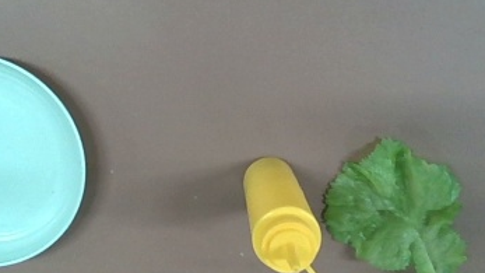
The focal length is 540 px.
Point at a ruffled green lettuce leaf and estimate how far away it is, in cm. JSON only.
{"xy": [396, 214], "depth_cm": 50.2}
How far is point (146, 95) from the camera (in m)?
0.48
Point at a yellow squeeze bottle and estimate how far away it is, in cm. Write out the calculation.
Location: (281, 214)
Opposite edges: (260, 261), (322, 232)
Apparent size = sqrt((322 - 260)^2 + (261 - 232)^2) = 68 px
Real size ≈ 4.7 cm
Distance from the camera = focal length * real size / apparent size = 540 * 4.7 / 68 = 37.3 cm
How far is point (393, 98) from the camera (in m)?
0.48
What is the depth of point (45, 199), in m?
0.50
